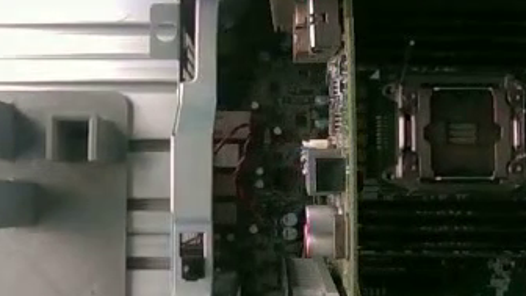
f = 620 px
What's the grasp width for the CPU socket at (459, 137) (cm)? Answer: Around 8.4 centimeters, I'd say.
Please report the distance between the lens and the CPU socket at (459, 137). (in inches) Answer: Somewhere near 15.9 inches.
